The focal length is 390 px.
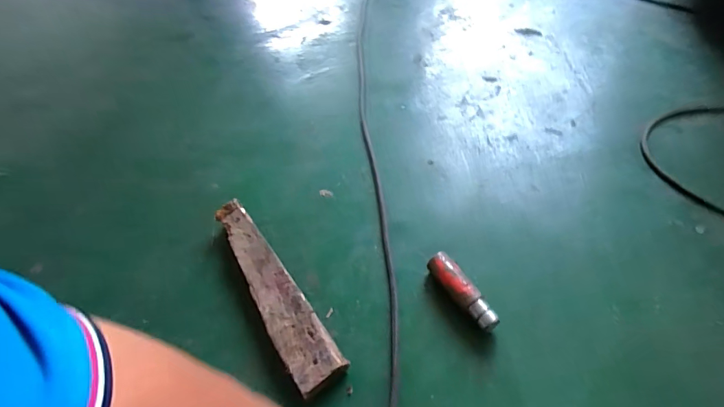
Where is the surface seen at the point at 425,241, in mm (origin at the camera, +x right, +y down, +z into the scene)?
(117, 71, 697)

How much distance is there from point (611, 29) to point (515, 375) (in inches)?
43.37

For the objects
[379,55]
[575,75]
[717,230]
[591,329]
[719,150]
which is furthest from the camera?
[379,55]

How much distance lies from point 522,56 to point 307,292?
86.5 centimetres

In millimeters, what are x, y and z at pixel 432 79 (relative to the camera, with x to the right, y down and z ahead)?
(191, -331, 1031)

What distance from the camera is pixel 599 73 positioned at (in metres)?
0.960

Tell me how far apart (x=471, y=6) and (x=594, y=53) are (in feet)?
1.419

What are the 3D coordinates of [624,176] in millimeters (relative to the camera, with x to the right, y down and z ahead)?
(537, -56, 749)

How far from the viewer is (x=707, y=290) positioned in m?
0.580

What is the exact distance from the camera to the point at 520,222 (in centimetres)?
70.9

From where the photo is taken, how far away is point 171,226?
0.803 meters

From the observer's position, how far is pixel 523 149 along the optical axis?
818mm

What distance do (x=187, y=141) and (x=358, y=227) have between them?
0.511m

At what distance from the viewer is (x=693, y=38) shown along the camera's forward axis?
3.526 ft

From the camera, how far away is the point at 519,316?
1.905ft

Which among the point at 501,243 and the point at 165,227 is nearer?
the point at 501,243

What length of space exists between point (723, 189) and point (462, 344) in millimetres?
631

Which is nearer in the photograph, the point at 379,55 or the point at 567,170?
the point at 567,170

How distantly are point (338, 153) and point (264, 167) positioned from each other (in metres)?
0.167

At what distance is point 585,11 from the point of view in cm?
120.5

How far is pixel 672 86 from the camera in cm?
91.0

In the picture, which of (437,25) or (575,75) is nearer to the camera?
(575,75)

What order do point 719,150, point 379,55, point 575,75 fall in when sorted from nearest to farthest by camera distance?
point 719,150 → point 575,75 → point 379,55
